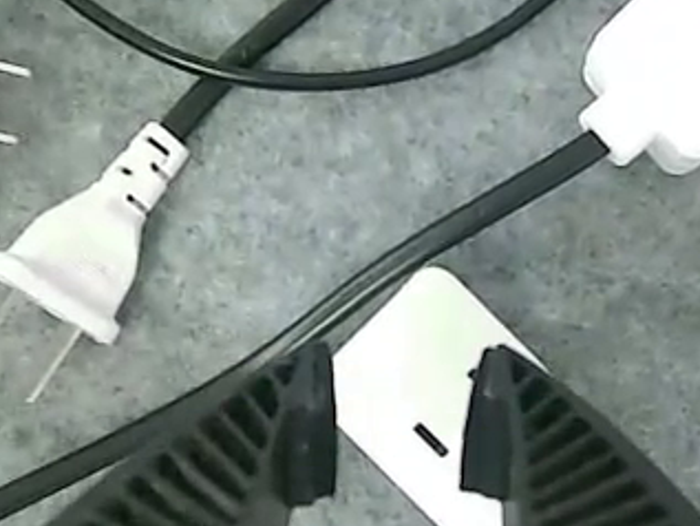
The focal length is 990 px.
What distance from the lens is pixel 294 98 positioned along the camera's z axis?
0.611ft

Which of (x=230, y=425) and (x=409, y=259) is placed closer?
(x=230, y=425)

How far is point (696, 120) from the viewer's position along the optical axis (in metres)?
0.158

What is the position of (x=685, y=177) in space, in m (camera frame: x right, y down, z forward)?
(0.061, -0.015, 0.176)

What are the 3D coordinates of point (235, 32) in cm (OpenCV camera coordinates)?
(-2.2, -4.4, 18.9)

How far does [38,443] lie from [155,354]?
0.084ft

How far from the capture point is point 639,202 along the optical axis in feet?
0.580

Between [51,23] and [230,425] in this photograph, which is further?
[51,23]

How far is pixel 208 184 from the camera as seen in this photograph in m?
0.186

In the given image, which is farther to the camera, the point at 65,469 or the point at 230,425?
the point at 65,469

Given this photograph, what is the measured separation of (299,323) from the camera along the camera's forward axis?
0.180m

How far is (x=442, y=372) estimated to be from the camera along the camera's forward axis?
0.157 m

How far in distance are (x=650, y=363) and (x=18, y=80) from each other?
5.05 inches

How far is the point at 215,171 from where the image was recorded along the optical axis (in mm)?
186

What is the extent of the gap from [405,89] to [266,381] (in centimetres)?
8.5

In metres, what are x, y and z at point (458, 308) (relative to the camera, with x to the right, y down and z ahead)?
(0.017, 0.007, 0.158)

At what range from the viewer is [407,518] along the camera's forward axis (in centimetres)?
17.6

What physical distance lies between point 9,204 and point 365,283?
0.224ft

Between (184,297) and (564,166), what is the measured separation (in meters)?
0.072

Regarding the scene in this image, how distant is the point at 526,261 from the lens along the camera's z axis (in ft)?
0.584

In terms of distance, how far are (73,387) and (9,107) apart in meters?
0.054
